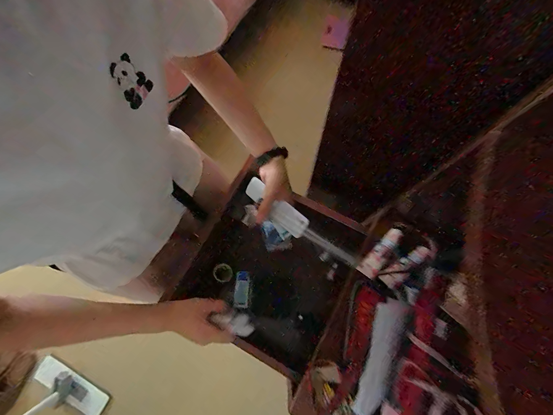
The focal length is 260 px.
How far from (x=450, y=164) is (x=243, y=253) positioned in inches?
14.14

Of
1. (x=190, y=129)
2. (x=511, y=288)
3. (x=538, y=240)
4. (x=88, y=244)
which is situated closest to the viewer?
(x=538, y=240)

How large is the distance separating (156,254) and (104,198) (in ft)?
0.428

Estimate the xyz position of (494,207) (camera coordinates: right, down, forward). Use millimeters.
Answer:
(270, 0, 316)

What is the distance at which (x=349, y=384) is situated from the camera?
0.406 meters

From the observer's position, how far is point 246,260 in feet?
1.595

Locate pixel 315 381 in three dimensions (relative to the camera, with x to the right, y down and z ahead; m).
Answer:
(0.064, 0.287, 0.422)

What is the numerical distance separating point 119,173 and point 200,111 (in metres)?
0.180

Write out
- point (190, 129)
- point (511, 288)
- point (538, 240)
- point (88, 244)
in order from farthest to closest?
point (190, 129)
point (88, 244)
point (511, 288)
point (538, 240)

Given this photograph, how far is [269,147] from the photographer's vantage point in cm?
46.7

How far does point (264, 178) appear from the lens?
482 mm

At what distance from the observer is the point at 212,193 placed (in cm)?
49.4

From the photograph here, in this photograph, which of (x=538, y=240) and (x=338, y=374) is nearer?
(x=538, y=240)

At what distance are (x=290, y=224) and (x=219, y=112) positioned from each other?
240 millimetres

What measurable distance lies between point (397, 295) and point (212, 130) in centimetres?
43.6

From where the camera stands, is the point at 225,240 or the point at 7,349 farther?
the point at 225,240

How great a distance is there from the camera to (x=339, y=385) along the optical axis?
41.0 cm

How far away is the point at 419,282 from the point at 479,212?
0.472 ft

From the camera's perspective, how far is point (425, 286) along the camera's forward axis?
40.5 centimetres

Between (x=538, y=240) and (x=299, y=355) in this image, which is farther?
(x=299, y=355)

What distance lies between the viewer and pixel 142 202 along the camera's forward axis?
18.36 inches

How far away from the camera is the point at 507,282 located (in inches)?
12.98

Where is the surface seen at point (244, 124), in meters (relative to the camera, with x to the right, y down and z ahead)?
(-0.058, -0.150, 0.465)
